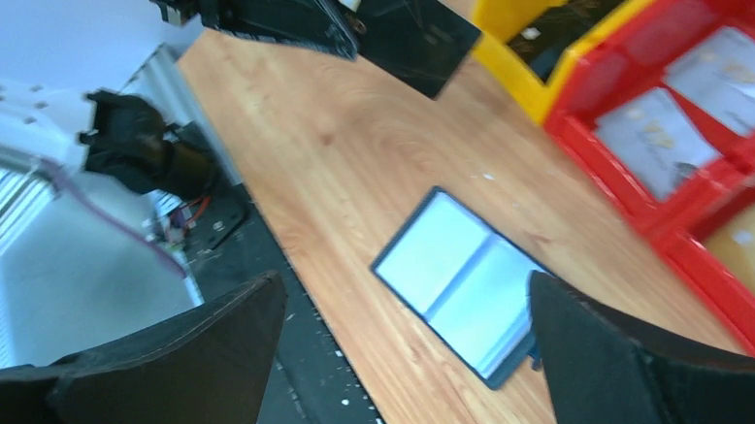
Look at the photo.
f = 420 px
Input: L/R offset to the card holder at column 449, row 266 from the tips?
[A] 4 cm left [B] 4 cm right
Output: [B] 4 cm right
